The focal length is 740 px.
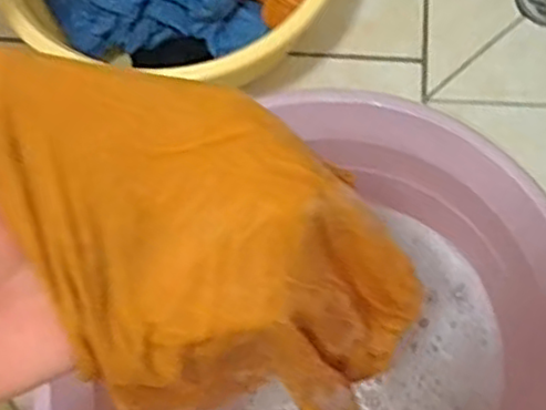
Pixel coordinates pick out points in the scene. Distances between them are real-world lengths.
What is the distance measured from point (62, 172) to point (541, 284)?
47.1 centimetres

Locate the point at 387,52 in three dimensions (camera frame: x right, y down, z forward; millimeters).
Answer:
(140, -187, 887)

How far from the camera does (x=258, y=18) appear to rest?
82.7cm

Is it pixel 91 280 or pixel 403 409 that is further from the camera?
pixel 403 409

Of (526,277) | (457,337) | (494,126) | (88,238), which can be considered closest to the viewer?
(88,238)

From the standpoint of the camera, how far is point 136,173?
30.1cm

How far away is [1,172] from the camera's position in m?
0.282

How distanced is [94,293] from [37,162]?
54 mm

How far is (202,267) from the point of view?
1.020 ft

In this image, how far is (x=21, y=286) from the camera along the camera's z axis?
297 mm

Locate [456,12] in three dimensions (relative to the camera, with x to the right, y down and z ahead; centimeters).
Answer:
(23.0, -24.2, 89.6)

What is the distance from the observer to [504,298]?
28.12 inches

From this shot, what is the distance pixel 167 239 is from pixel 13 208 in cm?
5.8

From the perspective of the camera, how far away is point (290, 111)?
2.212 feet

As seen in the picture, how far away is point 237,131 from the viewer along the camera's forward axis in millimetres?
312

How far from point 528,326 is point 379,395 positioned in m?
0.164

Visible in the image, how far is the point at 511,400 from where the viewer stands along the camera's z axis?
69.3 cm

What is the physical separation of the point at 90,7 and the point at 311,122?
0.297 meters

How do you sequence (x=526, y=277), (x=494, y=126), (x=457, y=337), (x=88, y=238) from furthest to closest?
(x=494, y=126) → (x=457, y=337) → (x=526, y=277) → (x=88, y=238)

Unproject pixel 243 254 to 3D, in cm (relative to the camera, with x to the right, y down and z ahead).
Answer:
(-1.2, 2.0, 31.4)

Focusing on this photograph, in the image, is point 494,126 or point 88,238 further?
point 494,126

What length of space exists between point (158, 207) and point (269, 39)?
461 mm
